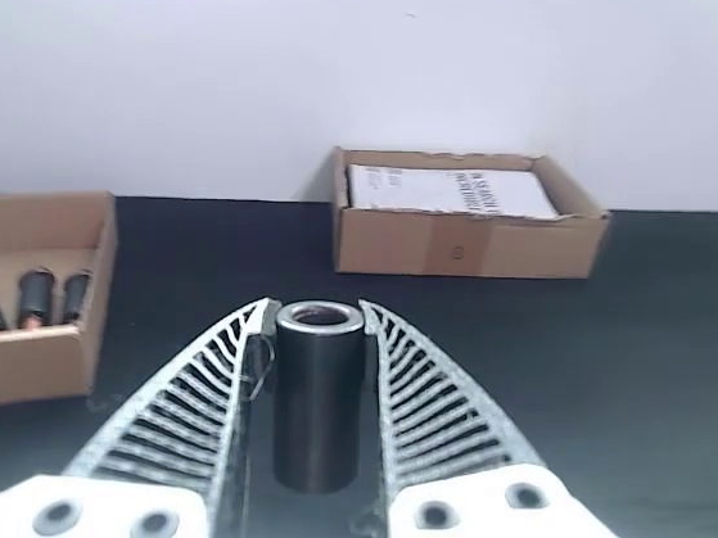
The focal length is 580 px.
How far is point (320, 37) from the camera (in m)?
0.440
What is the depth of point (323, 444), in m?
0.125
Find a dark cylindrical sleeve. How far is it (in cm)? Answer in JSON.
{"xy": [319, 397], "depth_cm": 12.2}
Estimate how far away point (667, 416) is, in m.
0.308
